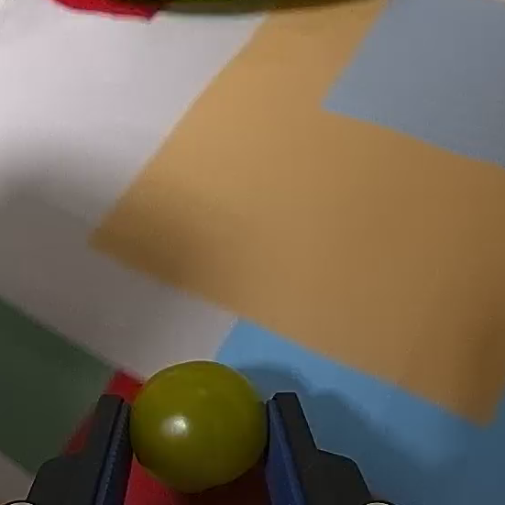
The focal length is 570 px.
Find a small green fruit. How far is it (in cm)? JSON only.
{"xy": [196, 425], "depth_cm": 11.2}
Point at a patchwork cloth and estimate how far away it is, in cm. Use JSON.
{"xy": [336, 196], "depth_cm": 16.7}
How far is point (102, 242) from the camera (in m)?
0.17
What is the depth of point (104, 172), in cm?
18.9
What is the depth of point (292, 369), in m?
0.14
